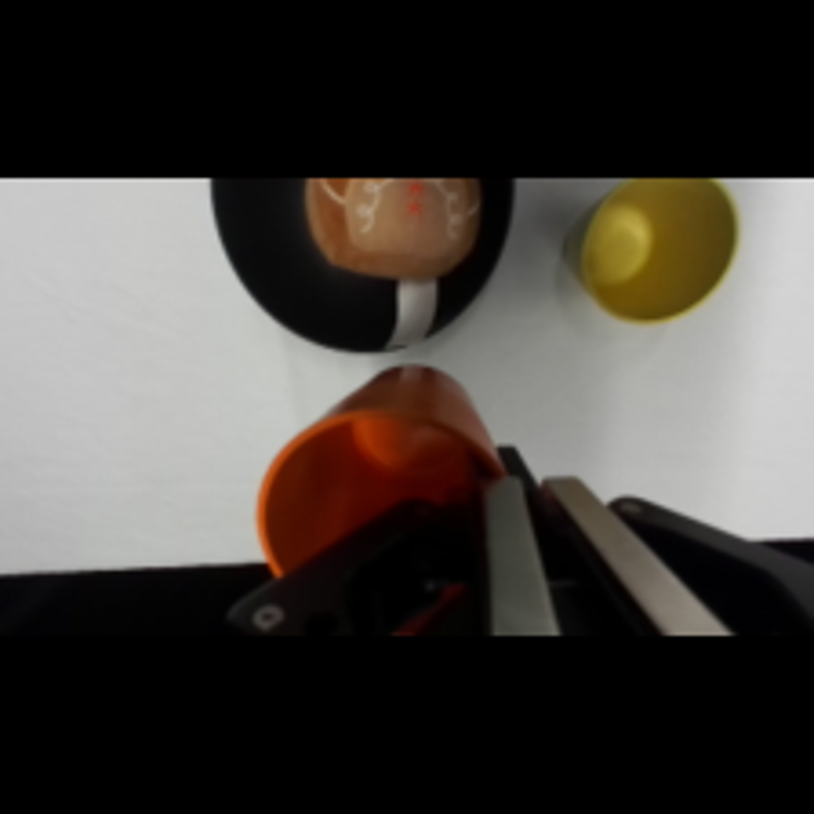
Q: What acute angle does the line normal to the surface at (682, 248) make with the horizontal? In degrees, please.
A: 8
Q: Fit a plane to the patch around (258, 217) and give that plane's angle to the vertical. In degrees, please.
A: 31
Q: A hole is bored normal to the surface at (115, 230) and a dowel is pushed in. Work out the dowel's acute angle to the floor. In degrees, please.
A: 90
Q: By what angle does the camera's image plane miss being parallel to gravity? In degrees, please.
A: 71
